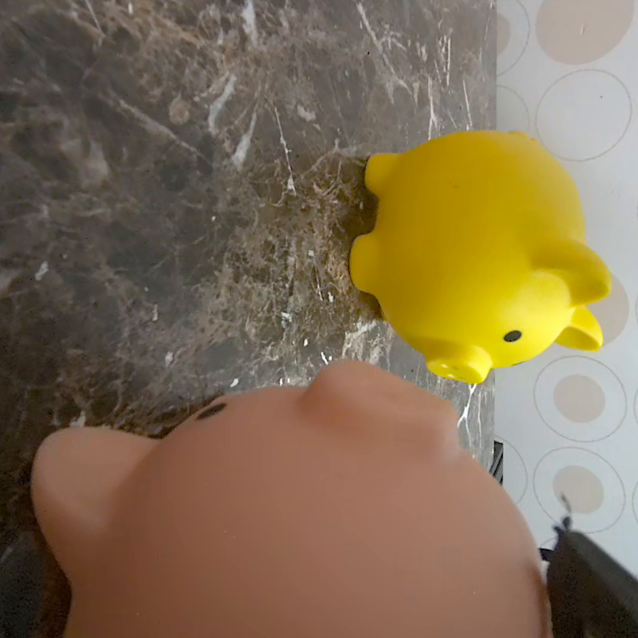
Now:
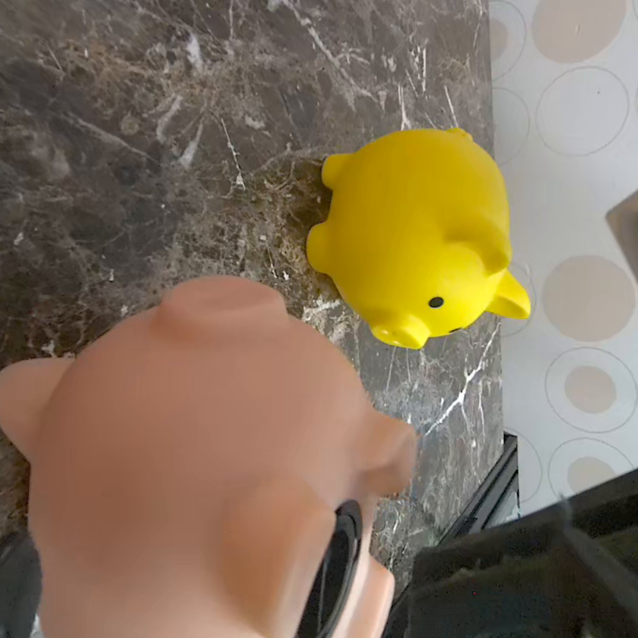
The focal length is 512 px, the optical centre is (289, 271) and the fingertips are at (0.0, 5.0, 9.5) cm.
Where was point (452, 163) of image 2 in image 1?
[533, 176]
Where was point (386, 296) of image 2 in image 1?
[451, 327]
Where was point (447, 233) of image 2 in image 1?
[533, 259]
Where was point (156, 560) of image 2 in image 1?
out of view
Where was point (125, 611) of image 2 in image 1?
out of view
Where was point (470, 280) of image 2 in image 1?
[552, 312]
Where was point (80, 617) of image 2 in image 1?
out of view
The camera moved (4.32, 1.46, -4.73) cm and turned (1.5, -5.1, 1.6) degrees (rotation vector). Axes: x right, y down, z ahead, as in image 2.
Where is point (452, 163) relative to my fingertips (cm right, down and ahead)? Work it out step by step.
Match in image 1: (533, 176)
Lens distortion: small
Without the rotation = (533, 176) rotated by (-1.5, 5.1, -1.6) degrees = (587, 178)
Shift in x = 587 - 452 = 135 px
Pixels from centre = 587 - 289 = 298 px
Depth = (focal length × move right - pixels from centre × move ahead) / shift = (512 × 4.32 - 298 × (-4.73)) / 135 = (2211.84 - (-1409.54)) / 135 = 3621.38 / 135 = 26.8 cm
Right of the camera ≈ 8.6 cm
Down from the camera ≈ -5.3 cm
Offset = (right, down, depth) - fingertips = (8.6, -5.3, 26.8) - (0.0, 5.0, 9.5) = (8.6, -10.3, 17.3) cm
Between the fingers? no
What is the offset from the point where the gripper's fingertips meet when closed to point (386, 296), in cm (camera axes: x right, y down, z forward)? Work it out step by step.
Match in image 1: (451, 327)
Lens distortion: small
Without the rotation = (451, 327) rotated by (-1.5, 5.1, -1.6) degrees = (505, 337)
Shift in x = 505 - 386 = 119 px
Pixels from centre = 505 - 289 = 216 px
Depth = (focal length × move right - pixels from centre × move ahead) / shift = (512 × 4.32 - 216 × (-4.73)) / 119 = (2211.84 - (-1021.68)) / 119 = 3233.52 / 119 = 27.2 cm
Right of the camera = (x - centre x) × depth / focal length = (386 - 289) × 27.2 / 512 = 5.2 cm
Down from the camera = (y - centre y) × depth / focal length = (296 - 271) × 27.2 / 512 = 1.3 cm
Offset = (right, down, depth) - fingertips = (5.2, 1.3, 27.2) - (0.0, 5.0, 9.5) = (5.2, -3.7, 17.7) cm
Between the fingers? no
